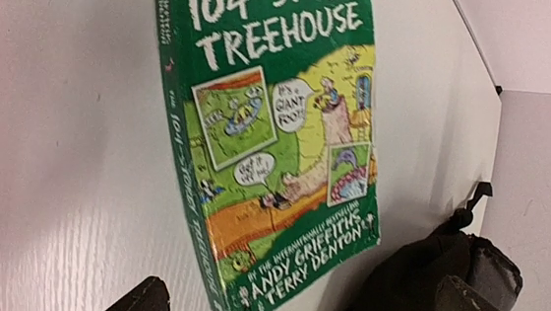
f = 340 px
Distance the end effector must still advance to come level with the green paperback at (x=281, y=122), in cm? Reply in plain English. The along-axis distance from the fingertips to the green paperback at (x=281, y=122) works out to 9 centimetres.
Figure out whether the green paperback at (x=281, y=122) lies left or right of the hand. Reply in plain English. Measured against the claw, the green paperback at (x=281, y=122) lies left.
